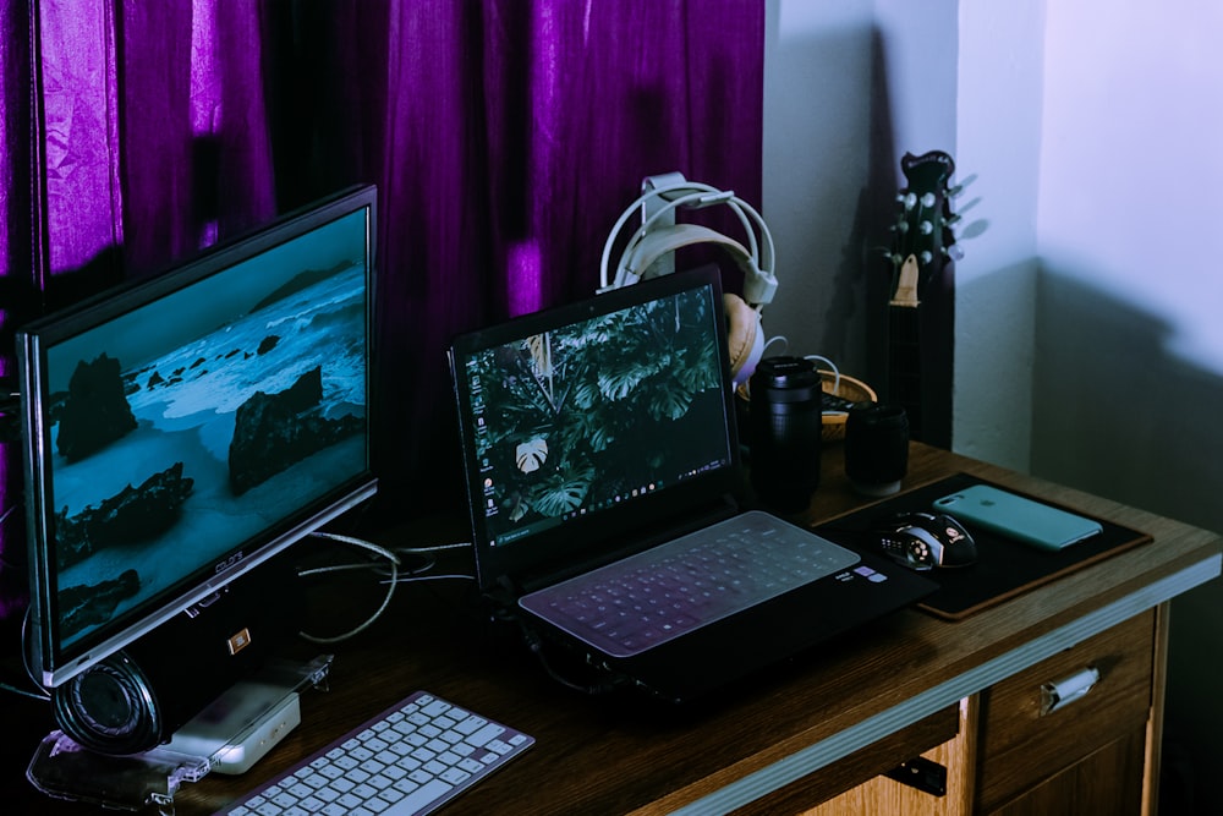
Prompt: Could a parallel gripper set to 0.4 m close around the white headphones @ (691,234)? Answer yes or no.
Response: Yes

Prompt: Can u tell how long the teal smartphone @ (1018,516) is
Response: 0.15 m

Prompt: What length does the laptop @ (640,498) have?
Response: 0.35 m

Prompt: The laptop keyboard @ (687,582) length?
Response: 0.27 m

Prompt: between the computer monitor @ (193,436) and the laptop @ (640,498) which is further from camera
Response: The laptop

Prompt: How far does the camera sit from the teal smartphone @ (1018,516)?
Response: 1.78 m

